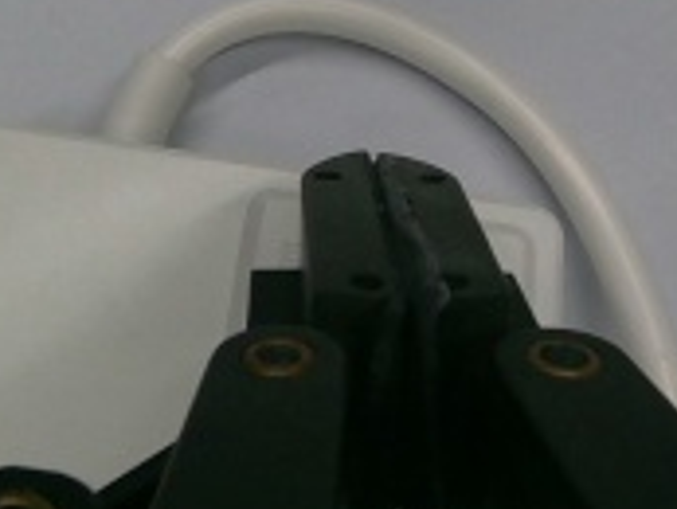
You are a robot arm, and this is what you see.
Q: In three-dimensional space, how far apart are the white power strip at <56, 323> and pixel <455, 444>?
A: The vector from the white power strip at <56, 323> to pixel <455, 444> has a length of 54 millimeters.
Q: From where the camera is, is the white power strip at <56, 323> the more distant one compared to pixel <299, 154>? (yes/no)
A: no
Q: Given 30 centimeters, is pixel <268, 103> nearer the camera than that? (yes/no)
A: yes
